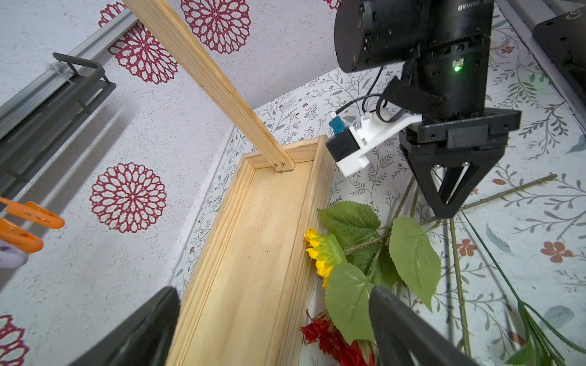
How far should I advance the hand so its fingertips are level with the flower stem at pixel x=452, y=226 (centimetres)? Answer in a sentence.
To be level with the flower stem at pixel x=452, y=226, the gripper must still advance 13.5cm.
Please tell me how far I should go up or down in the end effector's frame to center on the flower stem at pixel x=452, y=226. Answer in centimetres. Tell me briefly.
It's 6.9cm down in the gripper's frame.
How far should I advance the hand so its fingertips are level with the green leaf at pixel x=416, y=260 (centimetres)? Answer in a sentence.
To be level with the green leaf at pixel x=416, y=260, the gripper must still advance 8.4cm.
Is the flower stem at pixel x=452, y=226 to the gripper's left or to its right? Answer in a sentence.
For alignment with the flower stem at pixel x=452, y=226, the direction of travel is right.
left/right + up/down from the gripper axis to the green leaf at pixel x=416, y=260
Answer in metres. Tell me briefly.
You'd move 0.135m right and 0.067m down.
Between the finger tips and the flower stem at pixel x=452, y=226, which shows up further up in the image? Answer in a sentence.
In the image, the flower stem at pixel x=452, y=226 appears further up.
